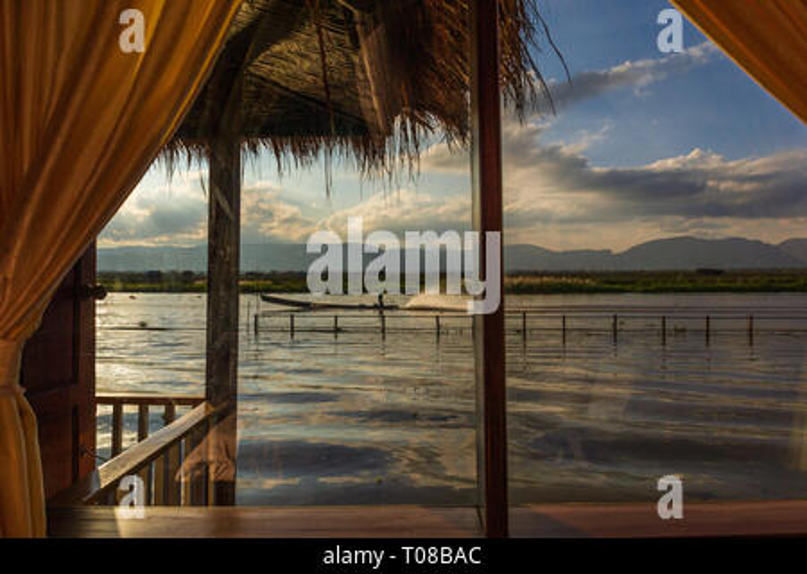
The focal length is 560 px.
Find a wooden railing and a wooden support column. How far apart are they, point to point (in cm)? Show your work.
Wooden railing: at (153, 467), depth ≈ 285.2 cm
Wooden support column: at (223, 295), depth ≈ 323.1 cm
Difference across the image ≈ 90.2 cm
Depth difference = 323.1 - 285.2 = 37.9 cm
Total distance = √(difference across the image² + depth difference²) = √(90.2² + 37.9²) = 97.8 cm
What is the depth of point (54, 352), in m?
2.68
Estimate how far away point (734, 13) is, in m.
2.17
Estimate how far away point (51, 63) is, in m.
2.10
